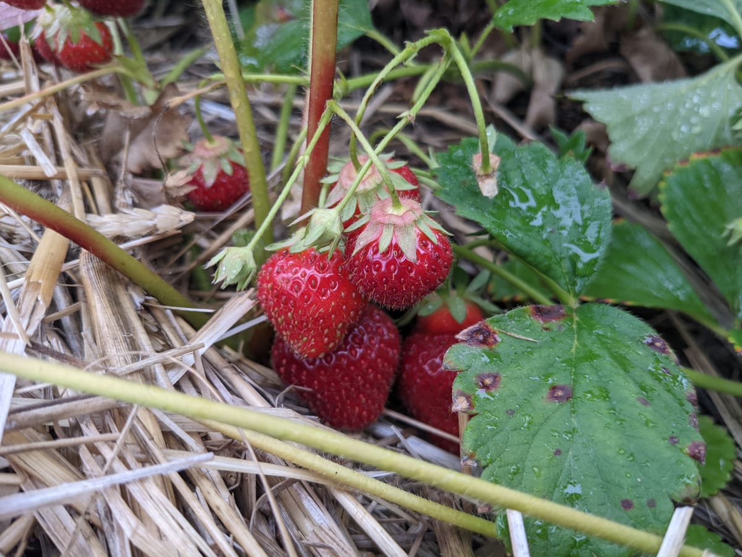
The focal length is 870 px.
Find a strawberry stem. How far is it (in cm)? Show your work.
Pixel: (201, 120)
Edges: (196, 95), (210, 144)
Apparent size = √((210 − 196)² + (144 − 95)²) = 51 px
Actual size ≈ 1.6 cm
Distance = focal length × actual size / apparent size = 870 × 1.6 / 51 = 27.3 cm
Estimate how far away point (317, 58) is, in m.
0.223
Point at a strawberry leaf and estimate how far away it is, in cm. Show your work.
Pixel: (533, 208)
Edges: (441, 153), (603, 252)
Apparent size = √((603 − 441)² + (252 − 153)²) = 190 px
Actual size ≈ 5.5 cm
Distance = focal length × actual size / apparent size = 870 × 5.5 / 190 = 25.2 cm
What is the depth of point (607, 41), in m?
0.334
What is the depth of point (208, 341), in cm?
24.4
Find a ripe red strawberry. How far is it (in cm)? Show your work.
Pixel: (346, 372)
Edges: (300, 397), (398, 345)
Apparent size = √((398 − 300)² + (397 − 345)²) = 111 px
Actual size ≈ 3.2 cm
Distance = focal length × actual size / apparent size = 870 × 3.2 / 111 = 25.1 cm
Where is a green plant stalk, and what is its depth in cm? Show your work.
Pixel: (357, 479)
Edges: (203, 419), (497, 535)
Apparent size = √((497 − 203)² + (535 − 419)²) = 316 px
Actual size ≈ 7.7 cm
Distance = focal length × actual size / apparent size = 870 × 7.7 / 316 = 21.2 cm
